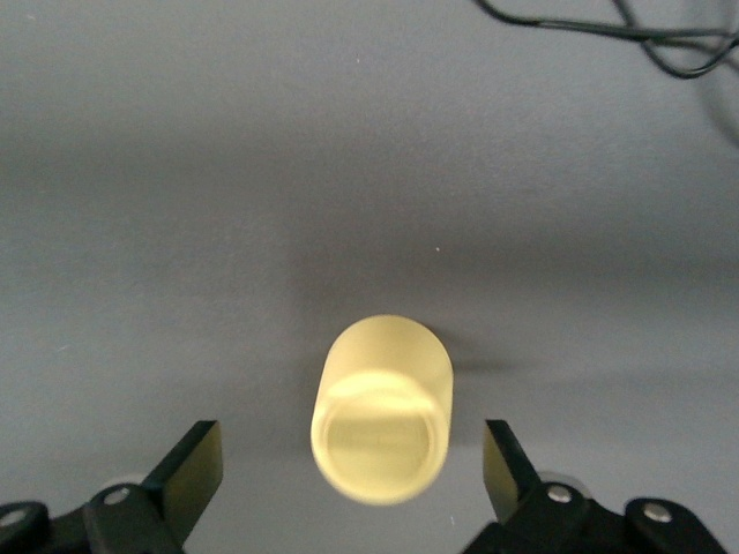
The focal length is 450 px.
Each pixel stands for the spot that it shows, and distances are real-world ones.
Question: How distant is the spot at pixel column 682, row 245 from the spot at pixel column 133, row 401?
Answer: Close to 33.8 cm.

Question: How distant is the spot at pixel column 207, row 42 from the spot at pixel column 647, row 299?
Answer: Close to 29.2 cm.

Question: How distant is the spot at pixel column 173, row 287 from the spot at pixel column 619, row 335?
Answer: Close to 26.3 cm.

